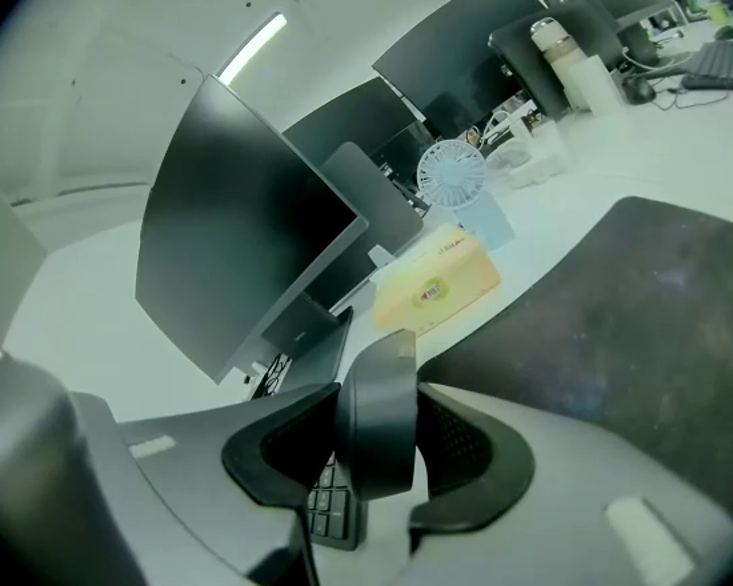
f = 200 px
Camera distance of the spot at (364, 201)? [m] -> 0.381 m
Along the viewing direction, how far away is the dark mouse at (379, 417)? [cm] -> 7.9 cm
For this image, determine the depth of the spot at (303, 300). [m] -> 0.364 m
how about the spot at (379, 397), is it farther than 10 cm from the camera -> no
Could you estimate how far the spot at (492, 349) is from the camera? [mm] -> 127 mm
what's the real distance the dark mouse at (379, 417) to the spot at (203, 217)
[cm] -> 32.8 cm
